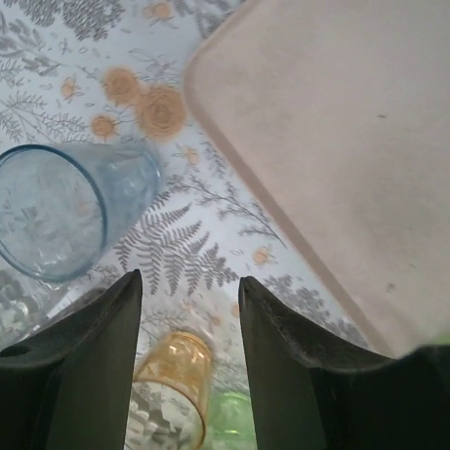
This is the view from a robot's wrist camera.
### If the goal is to get the pale blue tumbler nearer the photo's vertical midline, should I tap its left or right side?
left

### When the pale blue tumbler is dragged toward the photo's centre, which side of it leads, right or left?
right

